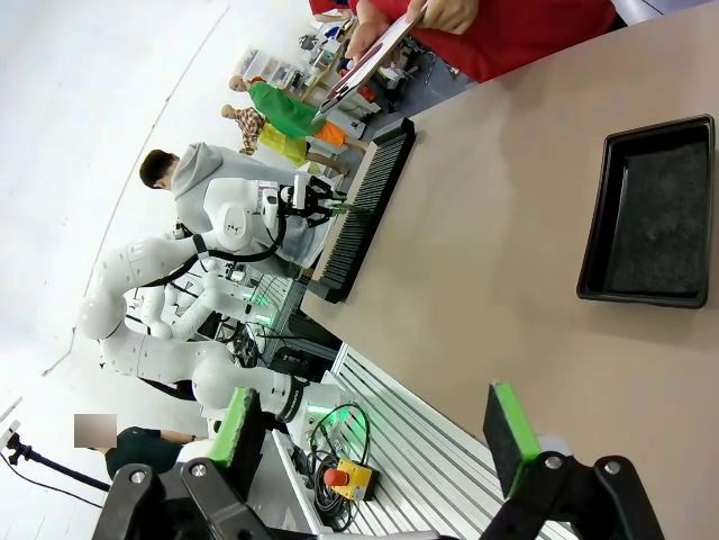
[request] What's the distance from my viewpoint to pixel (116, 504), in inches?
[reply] 3.1 inches
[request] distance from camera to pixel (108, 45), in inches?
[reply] 144.2 inches
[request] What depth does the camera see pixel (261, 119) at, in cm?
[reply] 422.6 centimeters
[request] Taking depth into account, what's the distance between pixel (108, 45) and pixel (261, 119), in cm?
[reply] 229.3 centimeters
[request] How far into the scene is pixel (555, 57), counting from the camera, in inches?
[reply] 21.6 inches
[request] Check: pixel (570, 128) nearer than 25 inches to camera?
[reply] yes
